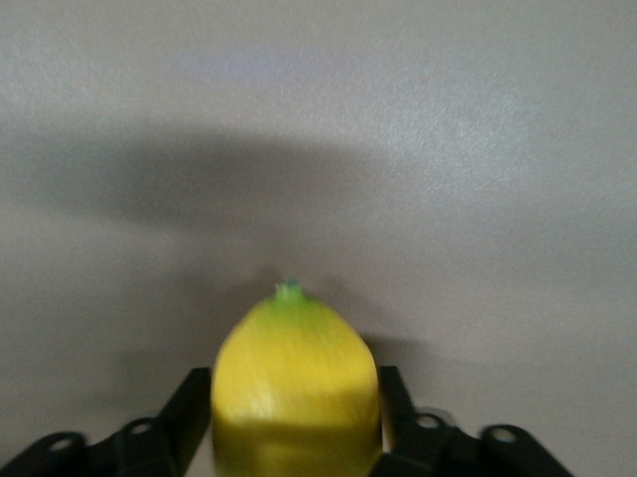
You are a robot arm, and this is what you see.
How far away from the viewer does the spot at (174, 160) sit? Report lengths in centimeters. Maybe 14.4 centimeters.
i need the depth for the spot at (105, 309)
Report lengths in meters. Its depth is about 0.157 meters.
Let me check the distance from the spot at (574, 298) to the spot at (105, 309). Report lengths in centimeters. I get 19.2 centimeters.
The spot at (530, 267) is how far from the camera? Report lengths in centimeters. Approximately 15.2 centimeters.
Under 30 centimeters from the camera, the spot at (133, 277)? Yes
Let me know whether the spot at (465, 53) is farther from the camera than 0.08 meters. Yes
